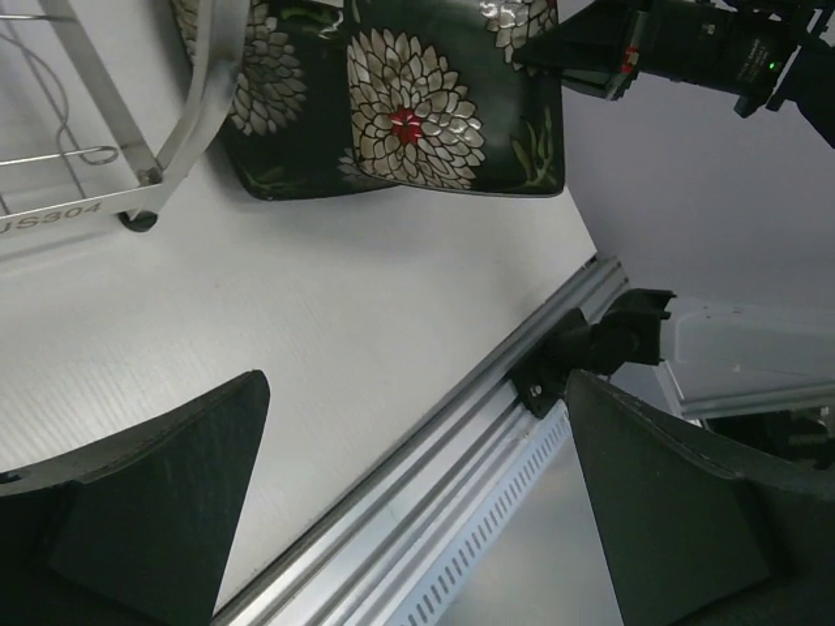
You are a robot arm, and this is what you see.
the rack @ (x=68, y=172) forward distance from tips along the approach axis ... 19.8 cm.
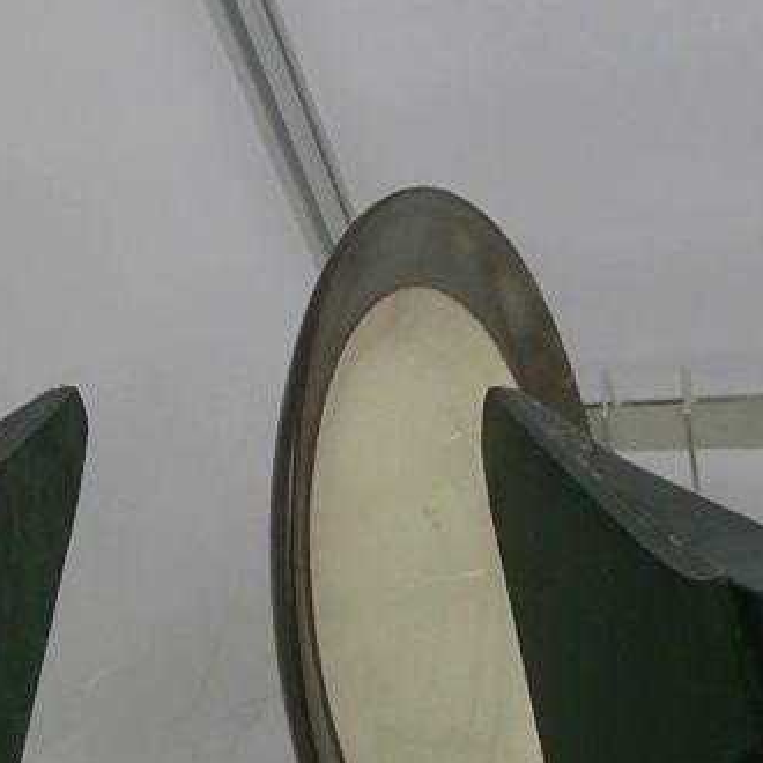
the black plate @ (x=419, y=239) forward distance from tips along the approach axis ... 8.9 cm.
